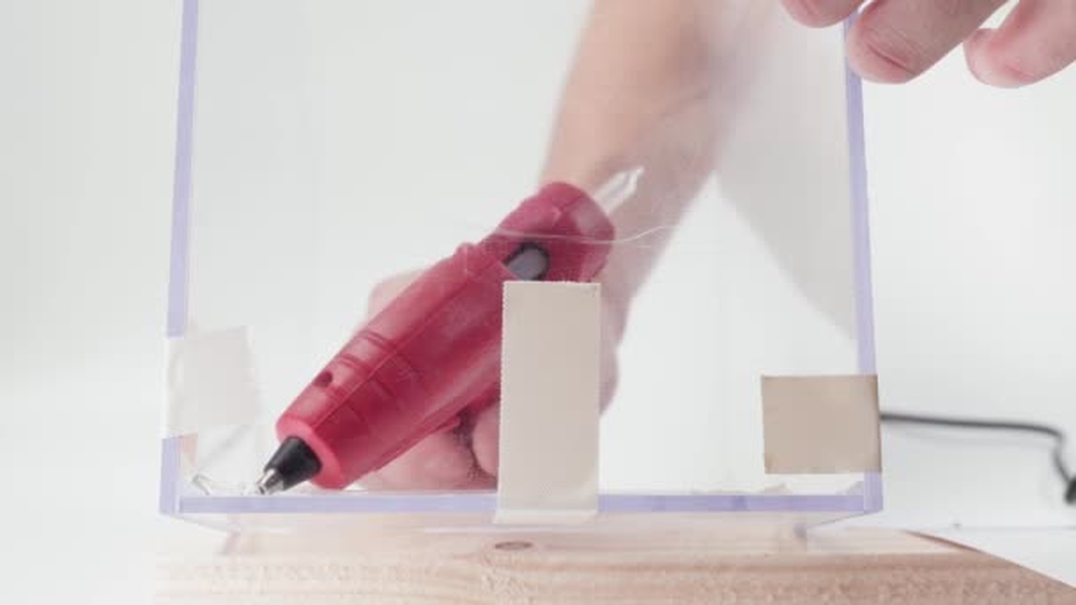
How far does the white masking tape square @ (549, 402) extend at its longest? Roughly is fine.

7 cm

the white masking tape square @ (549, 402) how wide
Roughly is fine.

3 cm

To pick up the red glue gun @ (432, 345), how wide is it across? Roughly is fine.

4 cm

